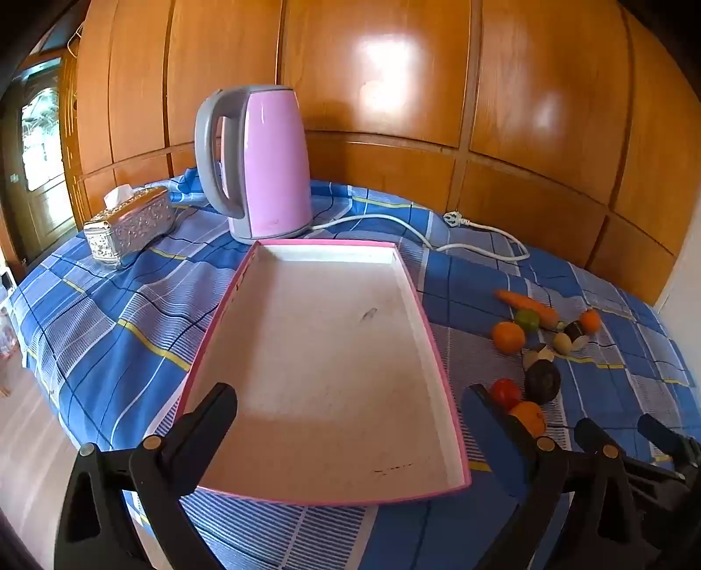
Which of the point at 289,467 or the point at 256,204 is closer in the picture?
the point at 289,467

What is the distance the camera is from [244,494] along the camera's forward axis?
5.27 inches

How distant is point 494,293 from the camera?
0.337m

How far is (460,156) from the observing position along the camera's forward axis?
1.440ft

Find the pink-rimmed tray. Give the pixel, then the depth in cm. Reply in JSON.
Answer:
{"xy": [442, 377], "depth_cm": 18.9}

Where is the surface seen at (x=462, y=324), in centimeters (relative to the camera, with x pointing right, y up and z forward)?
(13.1, -2.2, 28.8)

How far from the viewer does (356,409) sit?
195 mm

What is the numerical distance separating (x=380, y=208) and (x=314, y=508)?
51.0 cm

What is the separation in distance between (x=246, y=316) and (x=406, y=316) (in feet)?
0.548

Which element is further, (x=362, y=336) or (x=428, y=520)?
(x=362, y=336)

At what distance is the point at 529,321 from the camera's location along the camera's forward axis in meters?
0.273

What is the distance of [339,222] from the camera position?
453mm

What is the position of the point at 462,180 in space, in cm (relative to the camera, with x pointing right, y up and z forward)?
(22.9, 25.1, 46.6)

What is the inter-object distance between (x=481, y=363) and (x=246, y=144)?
1.271ft

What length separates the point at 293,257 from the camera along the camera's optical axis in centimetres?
35.1

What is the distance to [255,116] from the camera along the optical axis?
0.906 ft

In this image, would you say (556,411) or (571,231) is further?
(571,231)

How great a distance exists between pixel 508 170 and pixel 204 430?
1.946 ft
